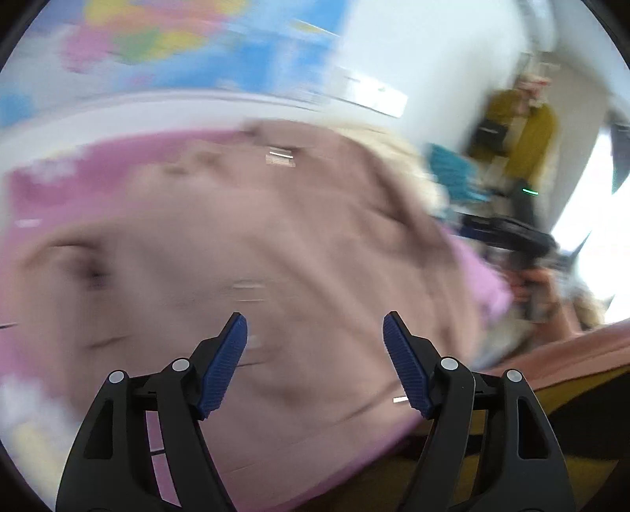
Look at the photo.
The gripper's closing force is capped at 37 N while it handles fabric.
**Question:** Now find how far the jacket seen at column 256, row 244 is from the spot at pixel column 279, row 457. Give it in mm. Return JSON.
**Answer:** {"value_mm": 235}

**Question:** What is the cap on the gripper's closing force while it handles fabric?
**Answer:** 37 N

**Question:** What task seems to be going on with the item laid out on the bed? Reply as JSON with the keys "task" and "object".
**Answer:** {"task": "folding or laying out clothing", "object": "pinkish-brown garment"}

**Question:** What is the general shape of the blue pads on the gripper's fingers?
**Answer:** They are slanted, roughly rectangular strips.

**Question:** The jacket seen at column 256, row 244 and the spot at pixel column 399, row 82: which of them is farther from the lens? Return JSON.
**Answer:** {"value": "spot at pixel column 399, row 82"}

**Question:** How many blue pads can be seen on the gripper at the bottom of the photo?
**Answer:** There are two blue pads.

